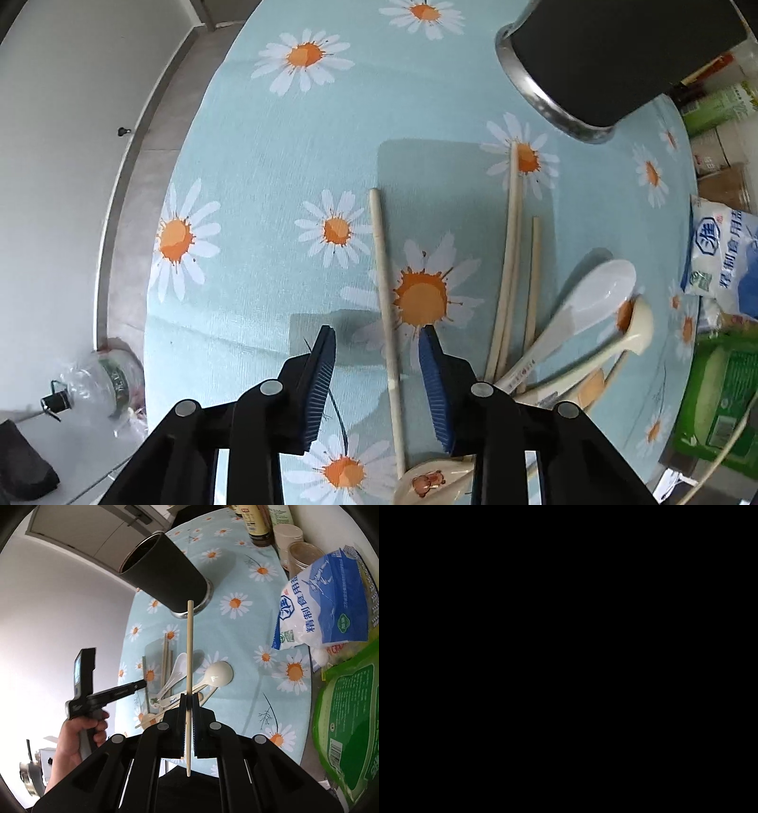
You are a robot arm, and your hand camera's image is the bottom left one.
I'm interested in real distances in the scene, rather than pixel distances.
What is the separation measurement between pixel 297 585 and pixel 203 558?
0.938 feet

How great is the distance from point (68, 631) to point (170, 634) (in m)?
1.315

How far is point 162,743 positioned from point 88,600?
1.652m

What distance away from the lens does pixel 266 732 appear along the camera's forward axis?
0.578 ft

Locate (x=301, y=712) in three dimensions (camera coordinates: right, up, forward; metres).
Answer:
(0.164, -0.072, 0.153)

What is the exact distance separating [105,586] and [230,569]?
5.327 feet

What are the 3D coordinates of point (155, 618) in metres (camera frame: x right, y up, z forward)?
(-0.085, 0.115, 0.367)

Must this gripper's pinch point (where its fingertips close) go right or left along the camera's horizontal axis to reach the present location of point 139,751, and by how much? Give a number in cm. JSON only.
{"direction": "left", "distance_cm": 2.4}

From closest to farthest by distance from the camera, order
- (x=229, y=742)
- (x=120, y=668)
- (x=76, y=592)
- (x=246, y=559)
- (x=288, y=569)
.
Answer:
(x=229, y=742) → (x=288, y=569) → (x=246, y=559) → (x=120, y=668) → (x=76, y=592)

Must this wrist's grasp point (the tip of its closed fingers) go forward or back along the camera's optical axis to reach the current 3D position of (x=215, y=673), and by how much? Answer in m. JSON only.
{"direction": "forward", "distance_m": 0.099}

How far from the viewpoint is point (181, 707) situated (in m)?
0.102

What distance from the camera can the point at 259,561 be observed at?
231mm

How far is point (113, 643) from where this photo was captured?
147.5 centimetres

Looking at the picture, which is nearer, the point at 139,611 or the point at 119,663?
the point at 139,611

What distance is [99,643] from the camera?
1.321 meters

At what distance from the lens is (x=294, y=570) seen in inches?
5.57

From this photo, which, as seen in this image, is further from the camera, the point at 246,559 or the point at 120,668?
the point at 120,668

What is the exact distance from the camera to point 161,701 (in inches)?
11.22

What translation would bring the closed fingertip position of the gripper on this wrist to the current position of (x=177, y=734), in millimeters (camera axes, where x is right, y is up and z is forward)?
(-7, -5, -53)

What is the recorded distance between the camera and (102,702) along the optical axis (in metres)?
0.189

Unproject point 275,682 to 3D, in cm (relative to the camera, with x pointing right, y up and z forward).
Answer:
(13.1, -3.0, 18.6)

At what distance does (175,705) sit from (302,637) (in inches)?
9.48

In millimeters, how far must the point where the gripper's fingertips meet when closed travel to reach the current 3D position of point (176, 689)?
157

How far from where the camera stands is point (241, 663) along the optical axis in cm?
22.3

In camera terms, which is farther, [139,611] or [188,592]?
[139,611]

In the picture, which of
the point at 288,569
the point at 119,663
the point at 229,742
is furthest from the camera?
the point at 119,663

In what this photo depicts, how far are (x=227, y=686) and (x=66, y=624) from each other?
1487 millimetres
